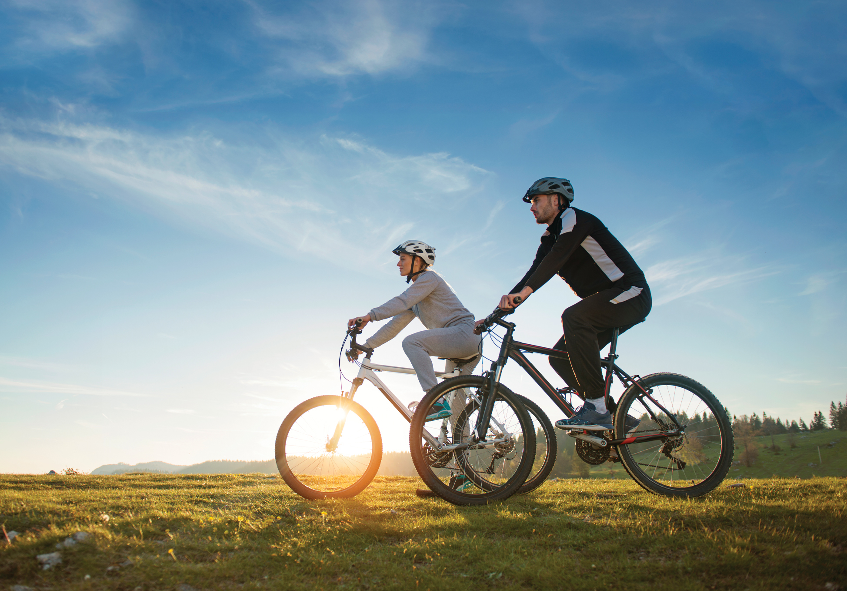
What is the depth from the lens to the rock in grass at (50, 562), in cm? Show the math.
Opposite edges: (37, 560), (61, 556)
Actual span across the view: about 17.0 cm
Span in pixels = sqrt((61 - 37)^2 + (560 - 556)^2) = 24 px
Focal length: about 470 px
Depth = focal length * actual span / span in pixels = 470 * 17.0 / 24 = 332.9 cm
